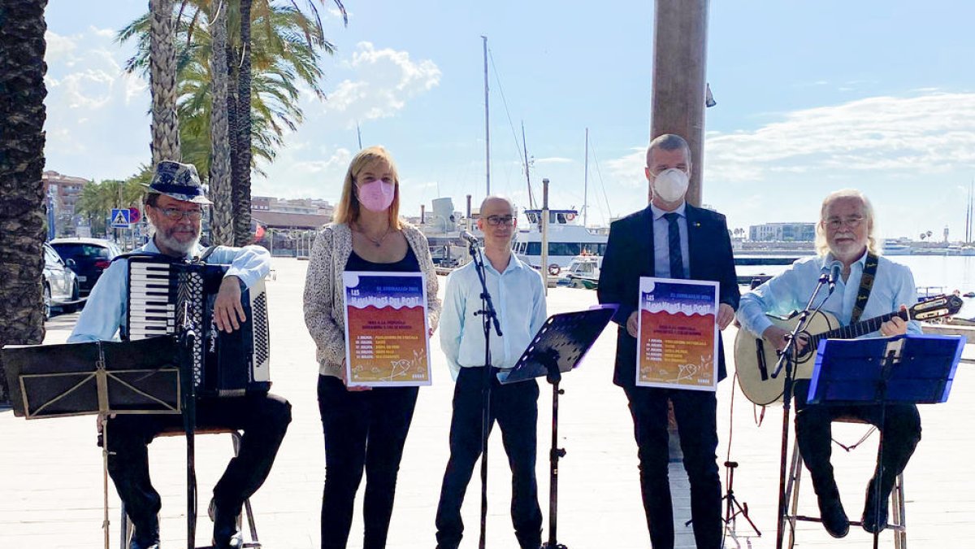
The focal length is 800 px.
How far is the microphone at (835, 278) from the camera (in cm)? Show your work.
Edges: (835, 260), (832, 292)
Physical size across the line of sight ≈ 15.8 cm
Size in pixels = √((835 - 832)² + (292 - 260)²) = 32 px
Distance = focal length × physical size / size in pixels = 800 × 15.8 / 32 = 395.0 cm
